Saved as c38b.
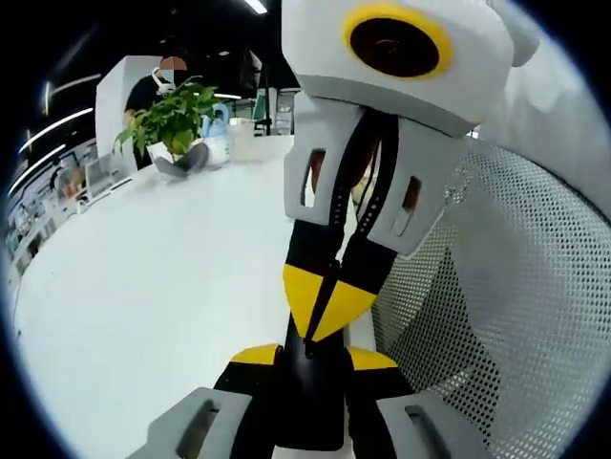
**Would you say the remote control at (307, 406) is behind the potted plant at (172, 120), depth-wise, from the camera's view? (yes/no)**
No.

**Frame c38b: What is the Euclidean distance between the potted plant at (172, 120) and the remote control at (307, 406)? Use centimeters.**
68.1 centimetres.

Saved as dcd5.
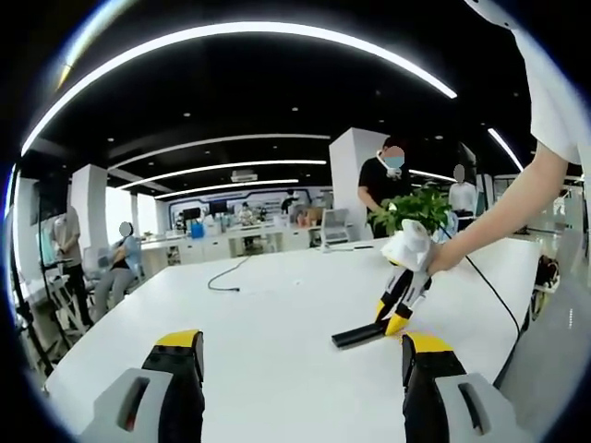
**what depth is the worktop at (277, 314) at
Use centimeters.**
44.1 centimetres.

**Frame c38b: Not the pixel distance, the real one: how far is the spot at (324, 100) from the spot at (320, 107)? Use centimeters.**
0.3 centimetres.

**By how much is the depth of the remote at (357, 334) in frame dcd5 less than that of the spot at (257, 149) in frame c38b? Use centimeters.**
44.9 centimetres.

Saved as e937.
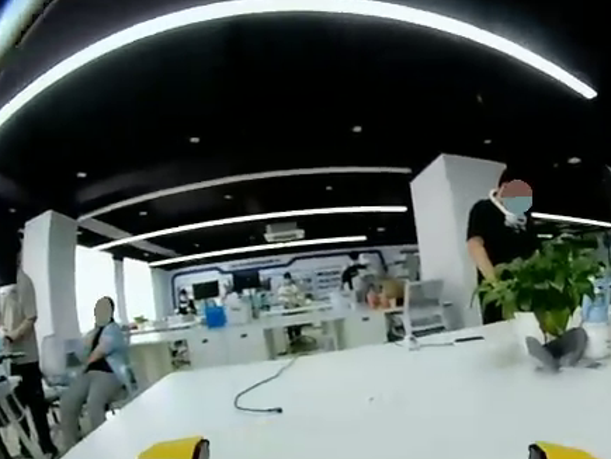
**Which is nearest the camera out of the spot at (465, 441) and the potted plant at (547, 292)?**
The spot at (465, 441).

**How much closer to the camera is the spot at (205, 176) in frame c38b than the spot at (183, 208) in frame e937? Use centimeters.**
389.4 centimetres.

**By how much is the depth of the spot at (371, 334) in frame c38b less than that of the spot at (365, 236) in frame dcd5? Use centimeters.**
265.2 centimetres.

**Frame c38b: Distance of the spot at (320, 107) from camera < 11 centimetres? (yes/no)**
Yes.

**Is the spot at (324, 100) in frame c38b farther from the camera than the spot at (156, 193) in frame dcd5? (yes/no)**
No.

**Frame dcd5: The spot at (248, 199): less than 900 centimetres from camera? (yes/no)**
Yes.

